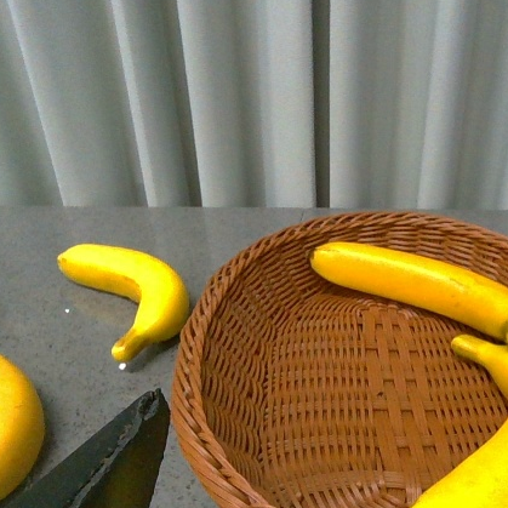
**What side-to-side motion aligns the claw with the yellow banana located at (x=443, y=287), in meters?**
right 0.094

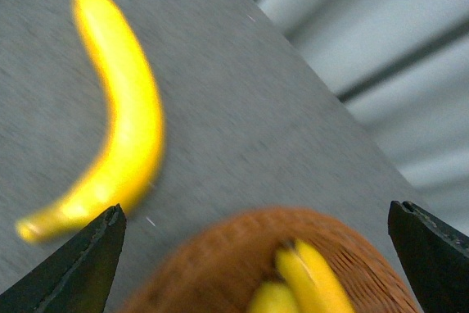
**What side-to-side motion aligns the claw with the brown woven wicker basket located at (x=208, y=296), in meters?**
left 0.017

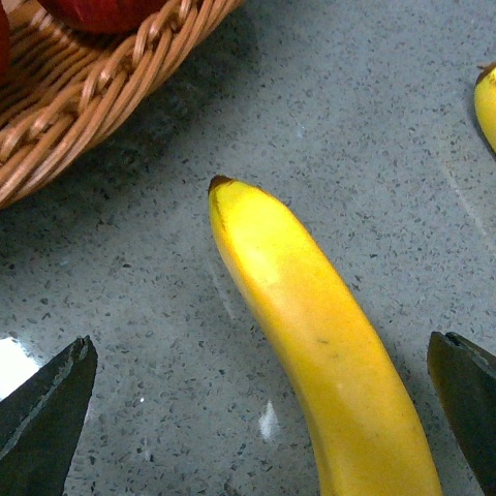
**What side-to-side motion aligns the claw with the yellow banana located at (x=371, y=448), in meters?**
right 0.040

